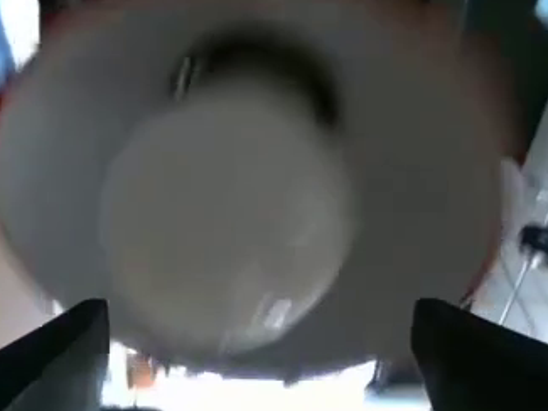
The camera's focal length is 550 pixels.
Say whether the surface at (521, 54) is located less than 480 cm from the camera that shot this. Yes
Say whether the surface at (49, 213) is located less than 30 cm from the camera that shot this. Yes
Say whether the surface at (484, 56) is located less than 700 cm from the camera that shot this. Yes
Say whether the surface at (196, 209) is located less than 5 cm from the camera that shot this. No
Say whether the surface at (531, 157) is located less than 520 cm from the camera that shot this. Yes
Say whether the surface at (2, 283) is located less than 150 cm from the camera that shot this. Yes
